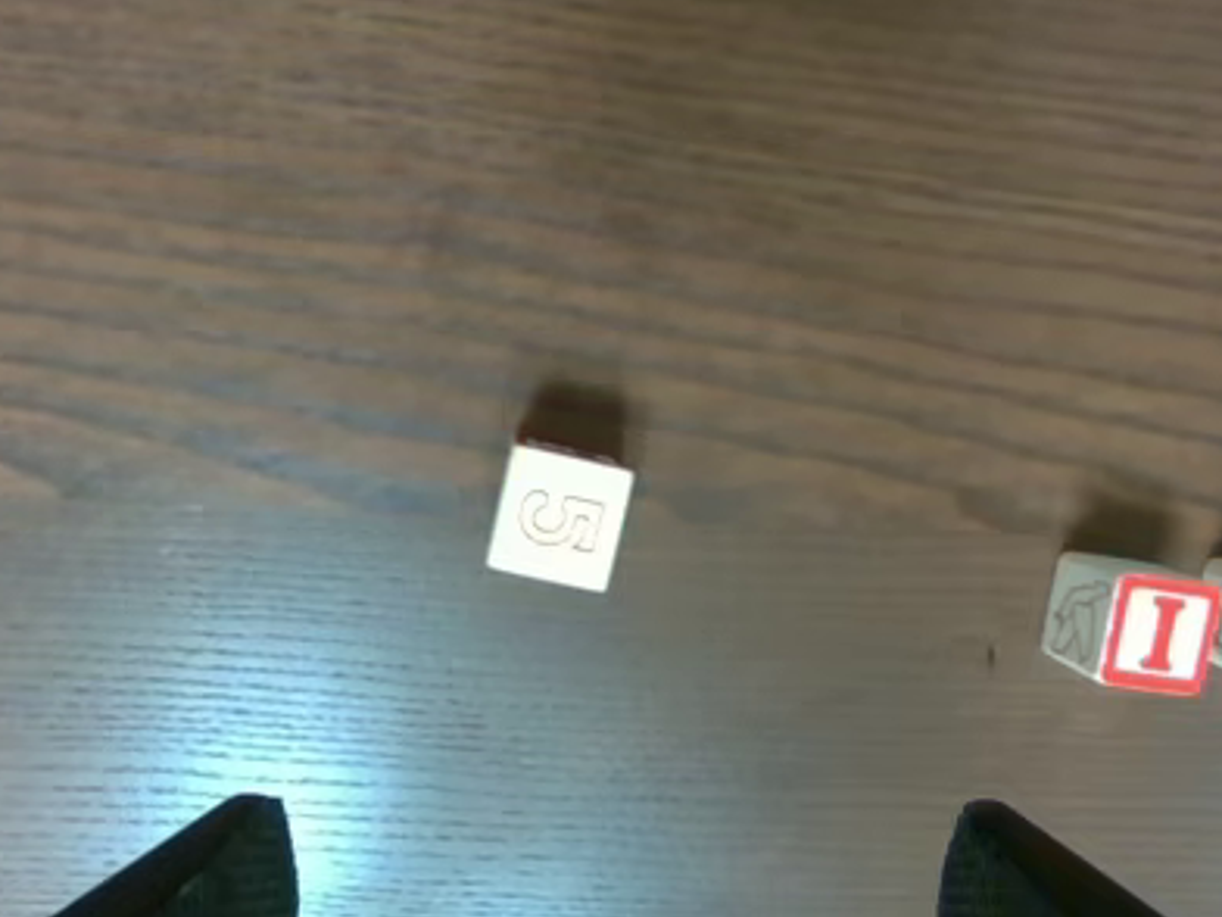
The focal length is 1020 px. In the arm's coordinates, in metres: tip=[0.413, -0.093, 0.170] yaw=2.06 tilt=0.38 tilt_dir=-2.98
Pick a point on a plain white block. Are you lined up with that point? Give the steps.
Plain white block: at (562, 503)
Where the gripper would land: (529, 573)
Error right in the image ≈ 0.008 m
Error up in the image ≈ 0.017 m
Image right, in the arm's axes = (cos(yaw), sin(yaw)) = (cos(2.06), sin(2.06)) = (-0.470, 0.883)
Image up, in the arm's axes = (-sin(yaw), cos(yaw)) = (-0.883, -0.470)
Move = error right * image right + error up * image up = 0.008 * (-0.470, 0.883) + 0.017 * (-0.883, -0.470) = (-0.019, -0.001) m
New position = tip + move = (0.413, -0.093) + (-0.019, -0.001) = (0.394, -0.094) m
Length of the move = sqrt((-0.019)^2 + (-0.001)^2) = 0.019 m
Lined up (within 0.02 m)? 0.019 < 0.02, so yes
